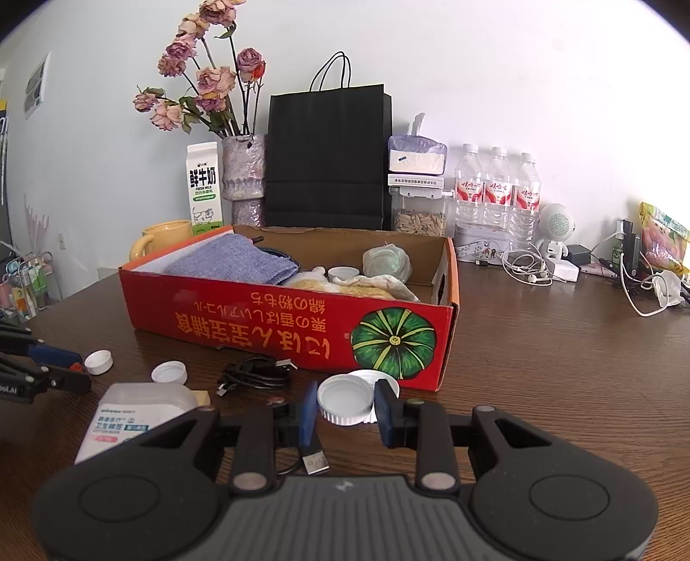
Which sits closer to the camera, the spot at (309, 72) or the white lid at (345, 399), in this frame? the white lid at (345, 399)
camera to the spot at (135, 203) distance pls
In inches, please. 35.5 inches
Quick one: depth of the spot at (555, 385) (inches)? 9.0 inches
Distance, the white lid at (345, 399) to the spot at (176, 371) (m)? 0.161 meters
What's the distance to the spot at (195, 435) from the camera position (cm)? 7.1 centimeters
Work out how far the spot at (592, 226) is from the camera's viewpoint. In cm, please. 56.0 centimeters
